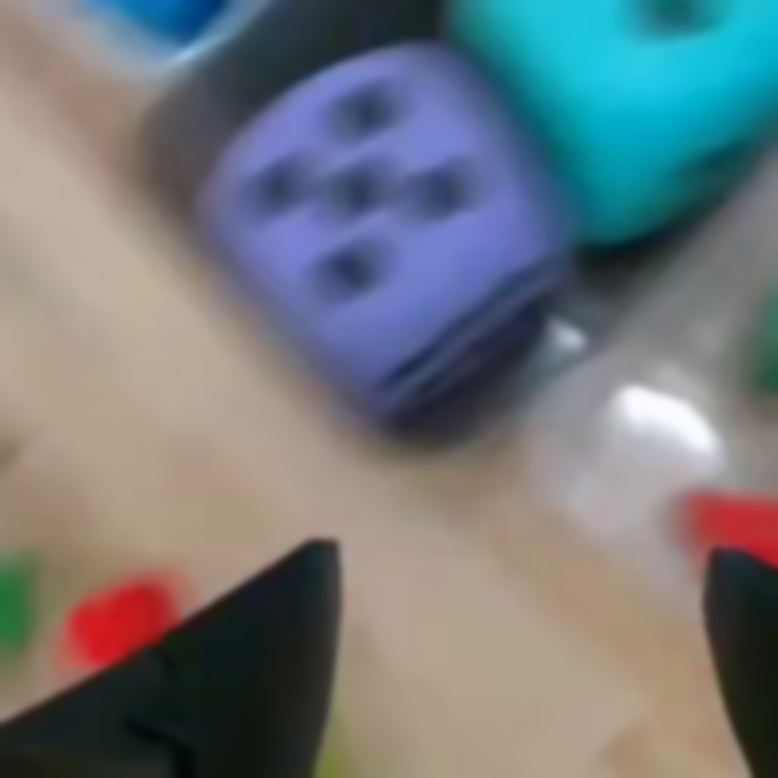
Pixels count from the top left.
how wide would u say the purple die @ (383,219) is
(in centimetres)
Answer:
8.7
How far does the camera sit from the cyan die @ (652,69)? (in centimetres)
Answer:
21.6
